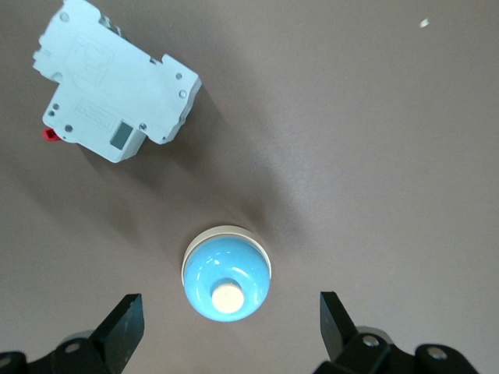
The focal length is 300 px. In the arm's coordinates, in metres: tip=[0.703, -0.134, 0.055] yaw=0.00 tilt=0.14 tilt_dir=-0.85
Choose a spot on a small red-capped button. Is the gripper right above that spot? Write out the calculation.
Small red-capped button: pixel (49, 134)
Spot straight below the gripper: (229, 277)
Offset right in the picture ≈ -0.097 m
Offset up in the picture ≈ 0.088 m
Picture right, in the arm's axes = (cos(yaw), sin(yaw)) = (cos(0.00), sin(0.00)) = (1.000, 0.000)
Picture up, in the arm's axes = (-sin(yaw), cos(yaw)) = (0.000, 1.000)
Move = offset right × picture right + offset up × picture up = -0.097 × (1.000, 0.000) + 0.088 × (0.000, 1.000) = (-0.097, 0.088) m
Target = tip + move = (0.703, -0.134) + (-0.097, 0.088) = (0.606, -0.046) m
Length of the move = √((-0.097)² + 0.088²) = 0.131 m
Lined up (within 0.02 m)? 0.131 ≥ 0.02, so no
